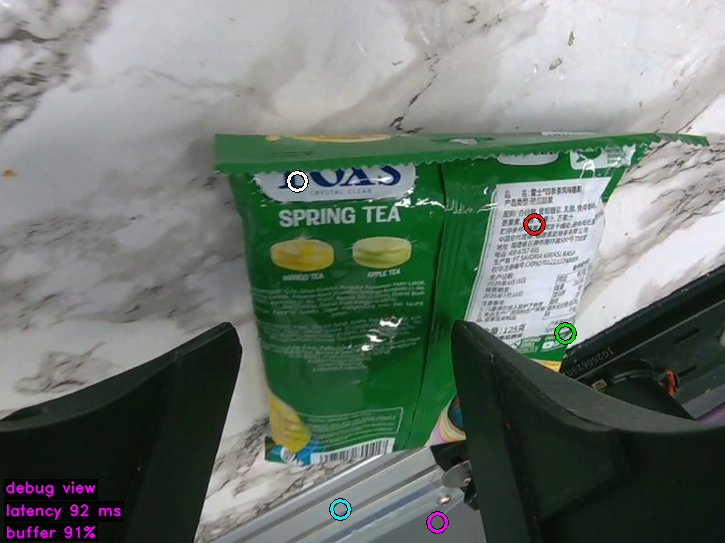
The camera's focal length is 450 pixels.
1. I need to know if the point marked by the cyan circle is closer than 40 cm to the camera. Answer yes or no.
yes
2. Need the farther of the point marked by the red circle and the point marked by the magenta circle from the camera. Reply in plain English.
Of the two, the point marked by the red circle and the point marked by the magenta circle, the farther is the point marked by the magenta circle.
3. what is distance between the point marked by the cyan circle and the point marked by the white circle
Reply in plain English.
As the crow flies, the point marked by the cyan circle to the point marked by the white circle is 22.7 cm.
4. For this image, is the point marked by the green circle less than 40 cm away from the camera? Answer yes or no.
yes
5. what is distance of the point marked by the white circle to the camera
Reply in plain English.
The camera is separated from the point marked by the white circle by 11.9 cm.
